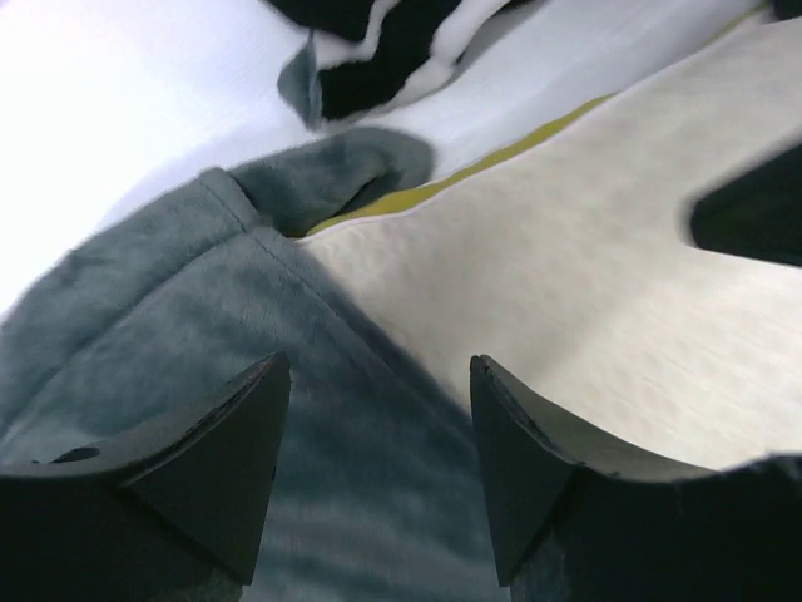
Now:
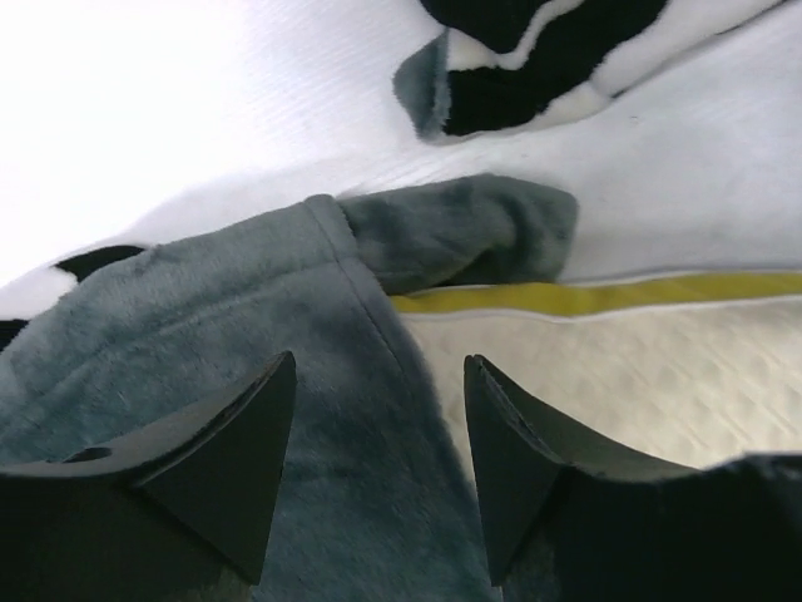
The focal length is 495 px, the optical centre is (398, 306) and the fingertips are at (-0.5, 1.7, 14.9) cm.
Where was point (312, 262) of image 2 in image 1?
[224, 237]
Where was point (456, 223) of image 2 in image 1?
[338, 181]
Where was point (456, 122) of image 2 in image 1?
[332, 109]
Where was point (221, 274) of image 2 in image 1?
[149, 266]
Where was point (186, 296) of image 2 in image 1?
[126, 292]
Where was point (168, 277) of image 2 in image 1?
[100, 280]
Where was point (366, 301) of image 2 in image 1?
[280, 257]
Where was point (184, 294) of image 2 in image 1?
[124, 290]
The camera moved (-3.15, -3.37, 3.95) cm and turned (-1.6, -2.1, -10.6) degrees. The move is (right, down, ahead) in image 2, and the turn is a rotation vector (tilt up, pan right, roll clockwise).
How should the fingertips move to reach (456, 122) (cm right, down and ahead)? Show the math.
Match in image 1: (332, 109)
Lens distortion: small
Corrected for the turn = (332, 109) rotated by (1.6, 2.1, 10.6) degrees = (389, 86)
Disparity in x = 389 - 456 = -67 px
Pixels from centre = 389 - 398 = -9 px
Depth = (focal length · move right - pixels from centre · move ahead) / disparity = (495 · (-3.15) - (-9) · 3.95) / (-67) = (-1559.25 - (-35.55)) / (-67) = -1523.7 / (-67) = 22.7 cm
Right of the camera = (x - centre x) · depth / focal length = (456 - 398) · 22.7 / 495 = 2.7 cm
Down from the camera = (y - centre y) · depth / focal length = (122 - 306) · 22.7 / 495 = -8.4 cm
From the fingertips = (right, down, depth) - fingertips = (2.7, -8.4, 22.7) - (-0.5, 1.7, 14.9) = (3.2, -10.1, 7.8) cm
Between the fingers? no
